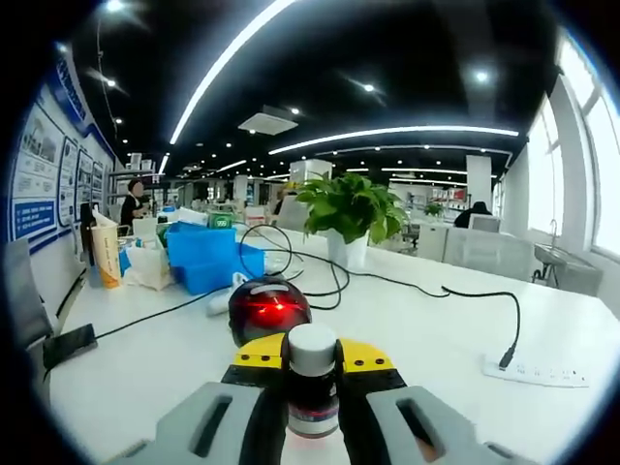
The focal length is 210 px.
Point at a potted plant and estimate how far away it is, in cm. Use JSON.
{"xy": [350, 207], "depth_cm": 58.1}
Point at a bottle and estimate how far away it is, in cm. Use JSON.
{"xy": [311, 383], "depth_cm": 8.6}
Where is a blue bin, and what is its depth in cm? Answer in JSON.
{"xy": [195, 244], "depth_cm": 38.2}
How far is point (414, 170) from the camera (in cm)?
460.1
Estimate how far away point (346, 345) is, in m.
0.088
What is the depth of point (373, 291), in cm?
50.3
